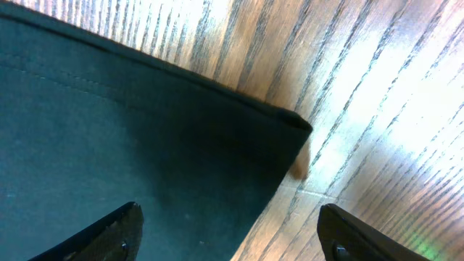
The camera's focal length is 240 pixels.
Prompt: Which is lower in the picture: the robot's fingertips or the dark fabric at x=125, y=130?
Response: The robot's fingertips

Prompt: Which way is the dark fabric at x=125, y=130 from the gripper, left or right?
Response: Left

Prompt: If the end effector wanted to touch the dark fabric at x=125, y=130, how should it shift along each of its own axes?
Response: Left by 4.7 cm, then up by 2.7 cm, then forward by 2.3 cm

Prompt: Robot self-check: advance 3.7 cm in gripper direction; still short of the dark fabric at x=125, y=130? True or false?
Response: False

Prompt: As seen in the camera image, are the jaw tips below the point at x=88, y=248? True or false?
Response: False

